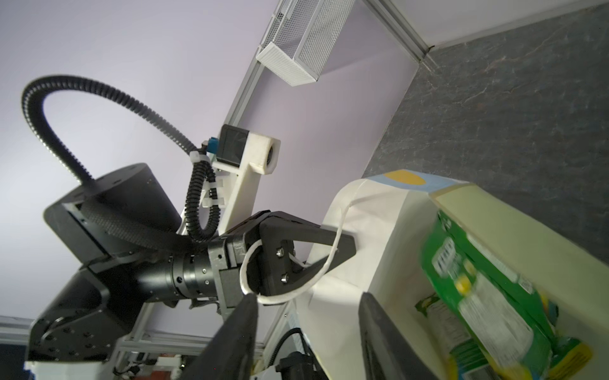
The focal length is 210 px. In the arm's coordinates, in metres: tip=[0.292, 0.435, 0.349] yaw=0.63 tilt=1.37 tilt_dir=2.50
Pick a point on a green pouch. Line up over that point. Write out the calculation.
Green pouch: at (477, 279)
Going straight down, the gripper lands at: (556, 361)
Offset right in the picture ≈ 0.020 m, after correcting for the viewing angle (in raw pixels, the point is left of the landing spot)
Offset up in the picture ≈ 0.038 m
Picture right, in the arm's axes = (cos(yaw), sin(yaw)) = (cos(0.63), sin(0.63)) = (0.808, 0.589)
Picture up, in the arm's axes = (-sin(yaw), cos(yaw)) = (-0.589, 0.808)
Move = offset right · picture right + offset up · picture up = 0.020 · (0.808, 0.589) + 0.038 · (-0.589, 0.808) = (-0.006, 0.042) m
Target = tip + move = (0.292, 0.435) + (-0.006, 0.042) = (0.286, 0.477) m
Length of the move = √((-0.006)² + 0.042²) = 0.042 m
Lined up to begin with (within 0.02 m)? 0.042 ≥ 0.02, so no
